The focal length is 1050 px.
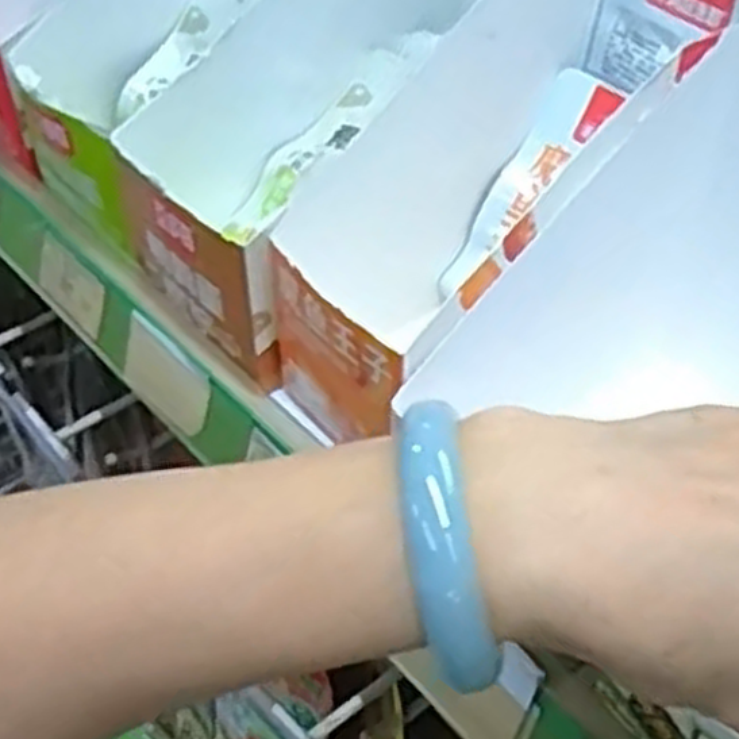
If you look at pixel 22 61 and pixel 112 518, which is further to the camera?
pixel 22 61

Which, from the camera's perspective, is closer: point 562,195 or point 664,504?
point 664,504

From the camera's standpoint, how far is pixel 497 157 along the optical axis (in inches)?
17.46

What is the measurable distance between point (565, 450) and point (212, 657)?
0.295 ft

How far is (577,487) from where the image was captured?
0.746ft

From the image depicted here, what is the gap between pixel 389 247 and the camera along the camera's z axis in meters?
0.43

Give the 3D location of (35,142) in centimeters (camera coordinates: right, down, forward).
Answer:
(-15.9, -10.8, 51.8)

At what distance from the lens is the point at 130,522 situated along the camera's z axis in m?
0.24

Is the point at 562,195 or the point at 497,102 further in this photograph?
the point at 497,102

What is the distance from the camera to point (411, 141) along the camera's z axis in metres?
0.41

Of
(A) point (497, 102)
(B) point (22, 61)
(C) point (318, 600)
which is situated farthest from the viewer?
(B) point (22, 61)

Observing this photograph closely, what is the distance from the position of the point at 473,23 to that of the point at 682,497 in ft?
0.76

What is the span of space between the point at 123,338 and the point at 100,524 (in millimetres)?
265

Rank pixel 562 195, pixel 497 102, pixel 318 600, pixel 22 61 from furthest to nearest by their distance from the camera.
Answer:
pixel 22 61 → pixel 497 102 → pixel 562 195 → pixel 318 600

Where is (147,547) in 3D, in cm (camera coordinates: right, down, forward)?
(-4.8, 3.9, 23.3)

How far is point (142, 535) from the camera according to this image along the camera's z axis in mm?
235

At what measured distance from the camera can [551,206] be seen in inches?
13.56

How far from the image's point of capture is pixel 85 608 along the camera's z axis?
9.04 inches

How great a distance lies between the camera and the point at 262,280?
15.76 inches

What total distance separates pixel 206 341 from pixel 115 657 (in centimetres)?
23.5

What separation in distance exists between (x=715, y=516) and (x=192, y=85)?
0.31 metres

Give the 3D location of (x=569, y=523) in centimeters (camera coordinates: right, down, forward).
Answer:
(4.3, 3.3, 22.1)

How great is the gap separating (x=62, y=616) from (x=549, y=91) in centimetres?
30.5
